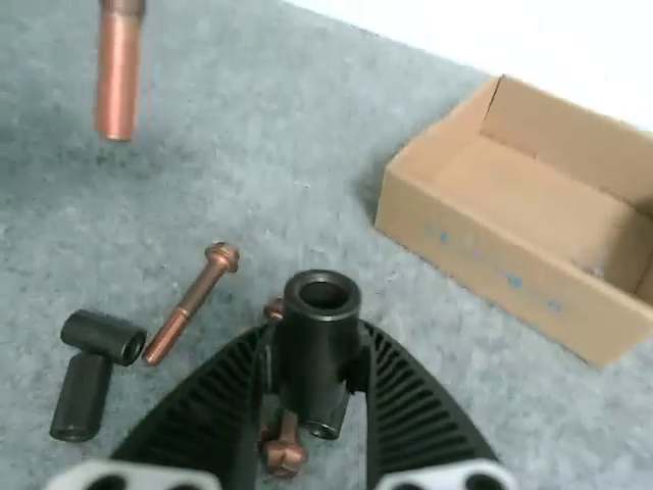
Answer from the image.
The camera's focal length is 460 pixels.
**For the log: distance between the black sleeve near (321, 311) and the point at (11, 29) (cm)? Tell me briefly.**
Close to 48.1 cm.

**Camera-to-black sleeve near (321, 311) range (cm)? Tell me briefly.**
It's 10.4 cm away.

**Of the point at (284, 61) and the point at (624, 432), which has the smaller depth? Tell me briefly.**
Closer: the point at (624, 432)

